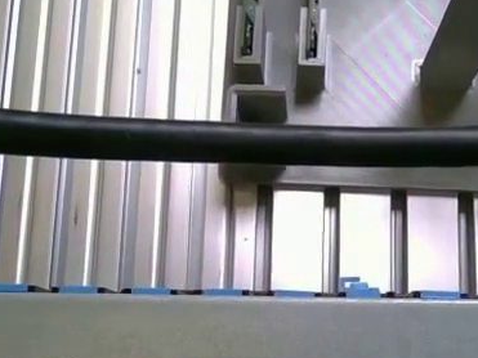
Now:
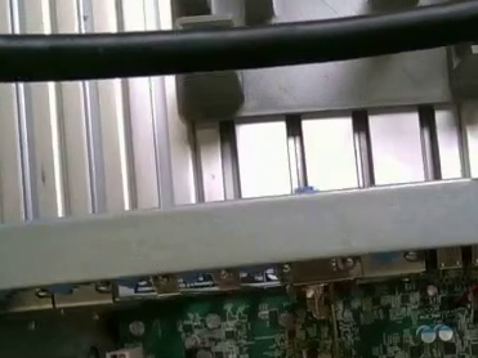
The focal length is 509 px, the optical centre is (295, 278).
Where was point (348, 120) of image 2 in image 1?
[387, 197]
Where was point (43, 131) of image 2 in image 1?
[82, 176]
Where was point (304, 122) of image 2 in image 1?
[343, 195]
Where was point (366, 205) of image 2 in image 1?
[427, 318]
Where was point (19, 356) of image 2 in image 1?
out of view
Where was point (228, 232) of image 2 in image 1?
[279, 331]
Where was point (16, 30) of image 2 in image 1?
[71, 76]
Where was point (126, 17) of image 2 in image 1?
[180, 75]
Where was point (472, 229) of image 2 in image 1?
out of view
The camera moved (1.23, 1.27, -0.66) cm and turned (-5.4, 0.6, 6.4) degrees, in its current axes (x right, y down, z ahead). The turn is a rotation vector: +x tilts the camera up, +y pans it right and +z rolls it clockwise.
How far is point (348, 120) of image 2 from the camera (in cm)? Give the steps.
In image 1: (387, 197)
Lens distortion: small
Corrected for the turn = (387, 197) rotated by (5.4, -0.6, -6.4) degrees = (371, 137)
Parallax in x = 371 − 348 = 23 px
Pixels from centre = 371 − 295 = 76 px
Depth = (focal length × move right − pixels from centre × move ahead) / parallax = (509 × 1.23 − 76 × (-0.66)) / 23 = (626.07 − (-50.16)) / 23 = 676.23 / 23 = 29.4 cm
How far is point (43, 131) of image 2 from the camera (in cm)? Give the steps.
In image 1: (82, 176)
Lens distortion: small
Corrected for the turn = (82, 176) rotated by (5.4, -0.6, -6.4) degrees = (58, 150)
Parallax in y = 150 − 131 = 19 px
Pixels from centre = 150 − 278 = -128 px
Depth = (focal length × move down − pixels from centre × move ahead) / parallax = (509 × 1.27 − (-128) × (-0.66)) / 19 = (646.43 − 84.48) / 19 = 561.95 / 19 = 29.6 cm
